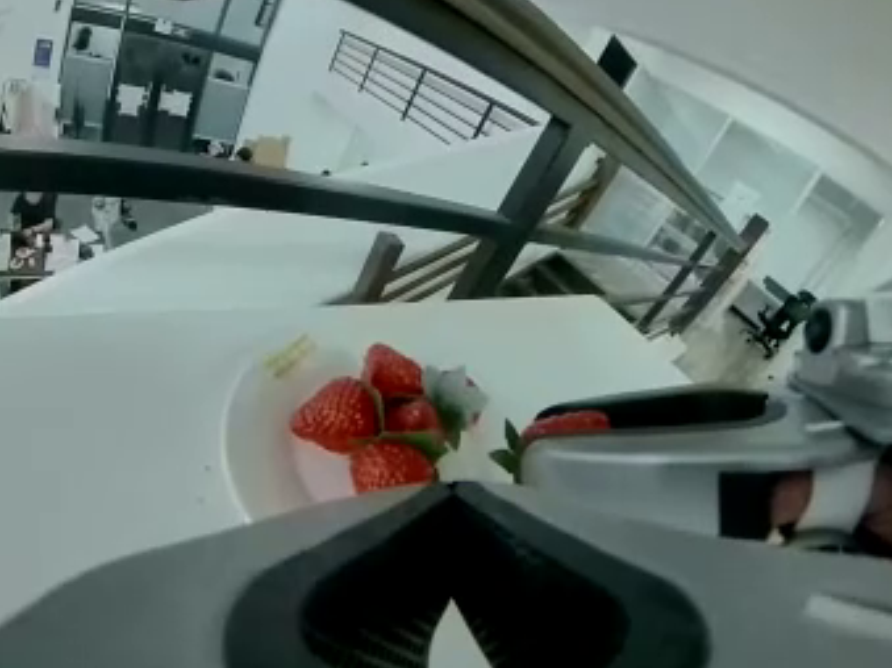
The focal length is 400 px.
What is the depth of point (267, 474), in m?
0.15
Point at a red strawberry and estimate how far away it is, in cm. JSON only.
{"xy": [338, 416], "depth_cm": 15.8}
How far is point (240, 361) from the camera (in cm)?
19.2
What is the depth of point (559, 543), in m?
0.07
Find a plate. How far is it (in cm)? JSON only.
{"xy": [274, 472], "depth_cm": 15.2}
